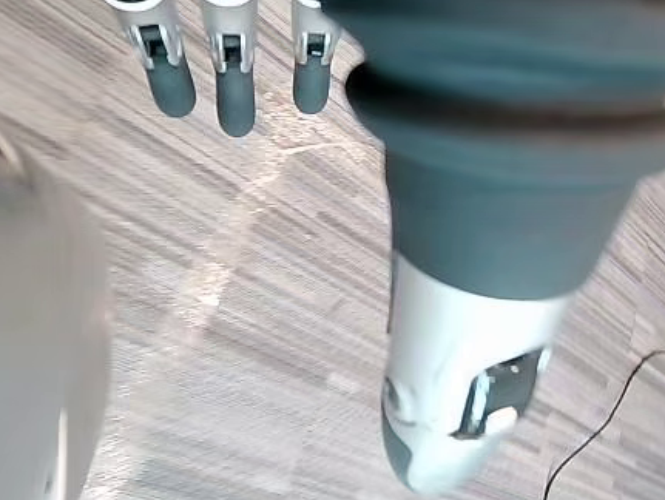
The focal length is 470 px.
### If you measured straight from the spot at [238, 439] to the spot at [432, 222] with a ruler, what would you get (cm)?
My estimate is 60.0 centimeters.

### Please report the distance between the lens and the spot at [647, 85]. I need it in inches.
It's roughly 2.1 inches from the lens.

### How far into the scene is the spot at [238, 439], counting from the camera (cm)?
Depth: 59.9 centimeters.

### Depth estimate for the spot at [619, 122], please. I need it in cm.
About 5.5 centimeters from the camera.

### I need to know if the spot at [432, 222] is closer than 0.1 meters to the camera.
yep

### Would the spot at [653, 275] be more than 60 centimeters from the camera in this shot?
yep

